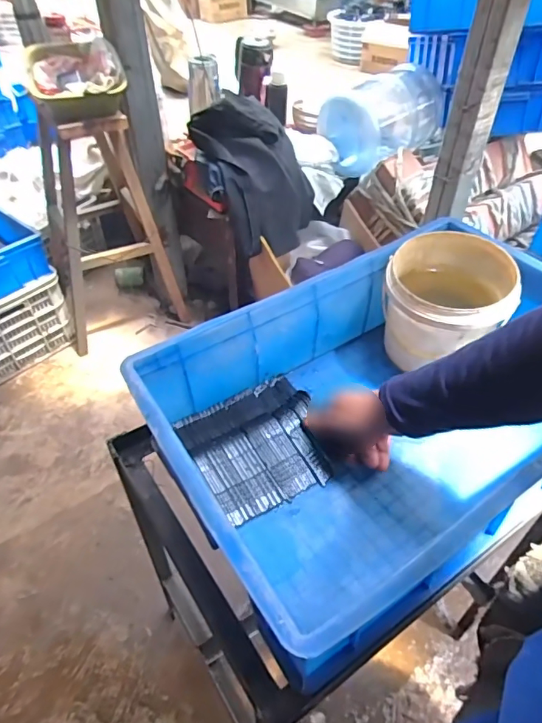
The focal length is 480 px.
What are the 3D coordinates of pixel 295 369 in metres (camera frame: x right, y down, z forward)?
(0.035, 0.012, 0.688)

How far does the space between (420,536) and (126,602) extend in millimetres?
852

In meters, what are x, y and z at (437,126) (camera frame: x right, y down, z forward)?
(0.647, -0.911, 1.851)

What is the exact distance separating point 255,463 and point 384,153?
1.648 meters

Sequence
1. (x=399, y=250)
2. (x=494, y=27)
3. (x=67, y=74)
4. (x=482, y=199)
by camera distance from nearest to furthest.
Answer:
(x=399, y=250) < (x=494, y=27) < (x=67, y=74) < (x=482, y=199)

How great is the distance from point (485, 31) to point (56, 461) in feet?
4.989

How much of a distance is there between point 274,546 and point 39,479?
3.449 ft

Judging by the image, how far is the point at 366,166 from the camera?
5.721ft

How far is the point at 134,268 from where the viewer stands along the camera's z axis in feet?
6.424

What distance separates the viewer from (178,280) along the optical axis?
182.9 centimetres

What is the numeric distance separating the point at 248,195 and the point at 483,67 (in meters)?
0.643

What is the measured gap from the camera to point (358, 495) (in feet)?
1.845

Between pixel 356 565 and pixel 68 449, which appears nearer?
pixel 356 565

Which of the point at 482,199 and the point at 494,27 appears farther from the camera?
the point at 482,199

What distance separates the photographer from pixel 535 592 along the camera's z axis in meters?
0.460

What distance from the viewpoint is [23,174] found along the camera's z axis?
6.119 ft

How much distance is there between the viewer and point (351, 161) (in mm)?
1715

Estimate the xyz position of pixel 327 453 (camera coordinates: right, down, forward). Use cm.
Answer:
(7.1, 11.5, 59.5)

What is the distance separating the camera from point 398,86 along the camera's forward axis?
5.326 ft

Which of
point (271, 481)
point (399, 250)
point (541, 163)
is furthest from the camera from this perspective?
point (541, 163)

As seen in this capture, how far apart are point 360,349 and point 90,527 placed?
2.968 ft

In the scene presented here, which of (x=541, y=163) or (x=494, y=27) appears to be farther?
(x=541, y=163)

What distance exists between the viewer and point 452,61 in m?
1.636
